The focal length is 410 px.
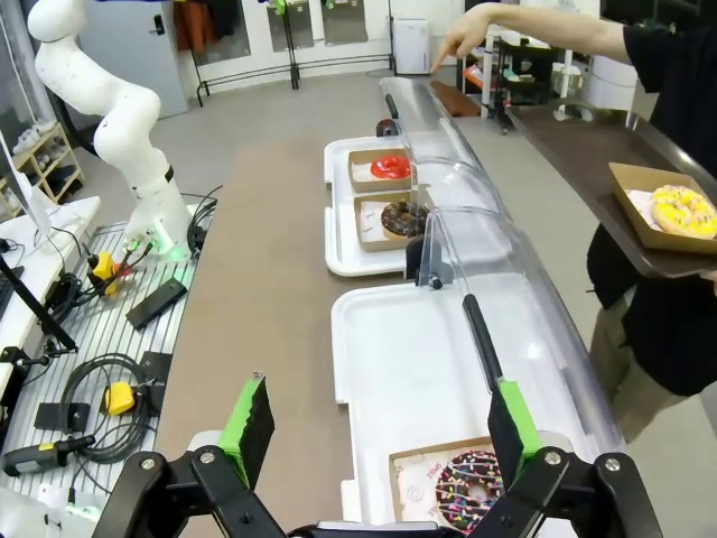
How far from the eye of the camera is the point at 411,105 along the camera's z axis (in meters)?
0.689

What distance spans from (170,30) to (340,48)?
174.8 cm

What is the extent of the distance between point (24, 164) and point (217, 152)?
1651 millimetres

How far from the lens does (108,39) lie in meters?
2.937

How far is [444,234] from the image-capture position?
520 millimetres

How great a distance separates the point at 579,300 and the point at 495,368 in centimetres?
166.8

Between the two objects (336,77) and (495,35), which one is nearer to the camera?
(495,35)

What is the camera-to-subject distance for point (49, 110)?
117.30 inches

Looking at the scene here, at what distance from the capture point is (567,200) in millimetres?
2246

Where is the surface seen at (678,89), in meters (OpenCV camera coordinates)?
(0.403, -0.241, 0.368)

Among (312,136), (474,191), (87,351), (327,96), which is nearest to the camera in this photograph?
(474,191)

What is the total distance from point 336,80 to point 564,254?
9.766 feet

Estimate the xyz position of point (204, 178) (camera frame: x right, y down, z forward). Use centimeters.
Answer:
(-110.7, -68.1, 261.5)

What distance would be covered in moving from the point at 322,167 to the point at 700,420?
1806 millimetres

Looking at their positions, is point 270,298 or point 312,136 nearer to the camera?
point 270,298

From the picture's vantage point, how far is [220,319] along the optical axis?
2.014ft

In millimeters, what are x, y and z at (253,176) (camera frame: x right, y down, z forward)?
(-257, -234, 904)

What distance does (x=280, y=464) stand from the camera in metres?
0.447

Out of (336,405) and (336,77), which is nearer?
(336,405)

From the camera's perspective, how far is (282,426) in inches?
19.02

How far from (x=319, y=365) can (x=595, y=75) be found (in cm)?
321.1

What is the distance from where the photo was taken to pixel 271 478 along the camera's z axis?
0.435 metres

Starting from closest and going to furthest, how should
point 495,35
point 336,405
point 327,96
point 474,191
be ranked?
point 336,405
point 474,191
point 495,35
point 327,96
